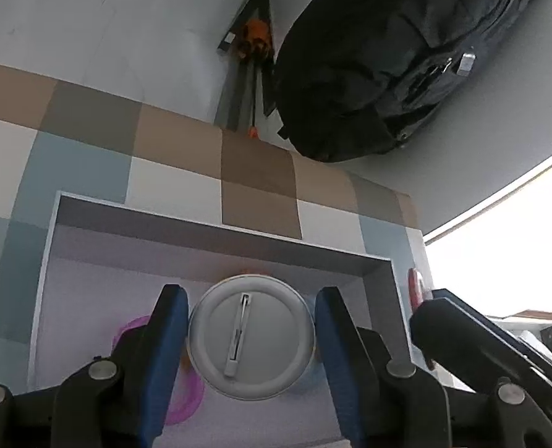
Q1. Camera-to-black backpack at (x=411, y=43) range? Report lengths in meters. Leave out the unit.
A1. 0.387

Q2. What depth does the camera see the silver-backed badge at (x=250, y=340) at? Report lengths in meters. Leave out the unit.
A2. 0.120

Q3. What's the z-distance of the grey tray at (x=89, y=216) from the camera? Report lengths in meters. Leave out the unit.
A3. 0.143

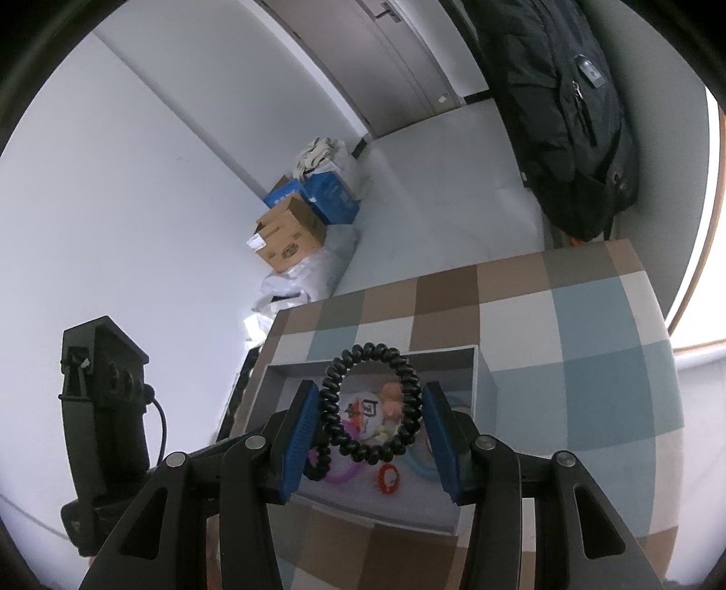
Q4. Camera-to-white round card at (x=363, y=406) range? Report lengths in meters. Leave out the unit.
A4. 0.224

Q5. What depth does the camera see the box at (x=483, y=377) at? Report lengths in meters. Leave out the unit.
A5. 0.141

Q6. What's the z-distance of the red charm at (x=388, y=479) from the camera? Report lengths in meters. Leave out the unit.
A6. 0.175

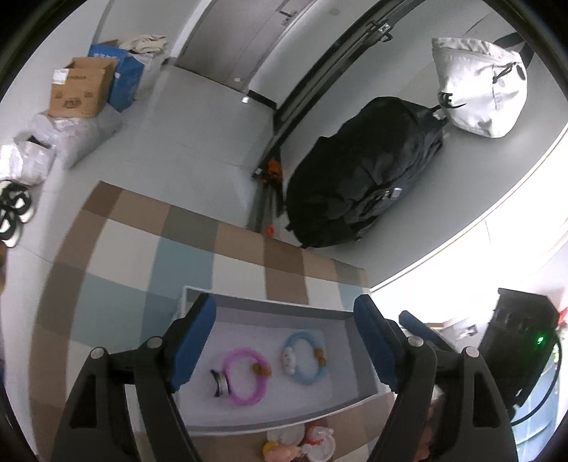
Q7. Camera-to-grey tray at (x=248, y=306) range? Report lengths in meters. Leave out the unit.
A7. 0.166

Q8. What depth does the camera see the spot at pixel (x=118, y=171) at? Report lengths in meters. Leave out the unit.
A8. 0.647

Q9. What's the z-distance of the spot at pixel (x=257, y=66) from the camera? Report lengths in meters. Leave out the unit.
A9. 1.655

